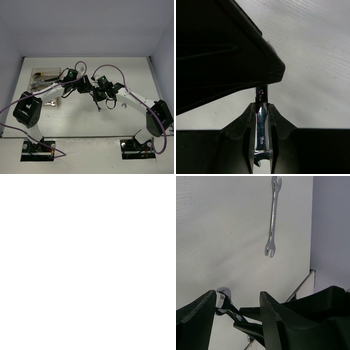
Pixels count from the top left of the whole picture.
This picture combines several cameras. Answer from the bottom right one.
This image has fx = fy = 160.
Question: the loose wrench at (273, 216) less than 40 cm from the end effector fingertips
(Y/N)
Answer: Y

